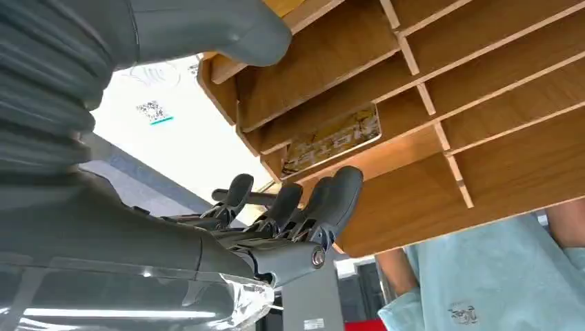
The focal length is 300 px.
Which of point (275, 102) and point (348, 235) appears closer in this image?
point (275, 102)

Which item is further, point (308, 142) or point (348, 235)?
point (348, 235)

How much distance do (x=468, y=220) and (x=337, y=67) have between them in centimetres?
13.6

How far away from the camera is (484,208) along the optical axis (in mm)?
197

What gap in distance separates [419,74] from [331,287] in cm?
104.8

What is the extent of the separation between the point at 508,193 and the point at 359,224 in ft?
0.34

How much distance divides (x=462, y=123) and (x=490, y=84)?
0.098 feet

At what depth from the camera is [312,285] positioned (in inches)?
43.30

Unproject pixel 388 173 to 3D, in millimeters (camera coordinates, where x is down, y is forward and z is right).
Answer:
(5, 252, 80)

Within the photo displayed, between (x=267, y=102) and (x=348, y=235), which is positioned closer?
(x=267, y=102)

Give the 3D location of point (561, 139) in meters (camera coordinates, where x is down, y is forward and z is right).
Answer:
(-0.018, 0.192, 0.175)

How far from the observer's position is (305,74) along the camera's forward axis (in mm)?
169

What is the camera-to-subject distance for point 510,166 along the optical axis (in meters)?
0.20

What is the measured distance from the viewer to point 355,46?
156mm

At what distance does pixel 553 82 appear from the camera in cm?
15.9

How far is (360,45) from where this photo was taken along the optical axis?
6.10 inches

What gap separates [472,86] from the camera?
0.16 metres

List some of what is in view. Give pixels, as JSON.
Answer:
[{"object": "card", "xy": [331, 140]}]
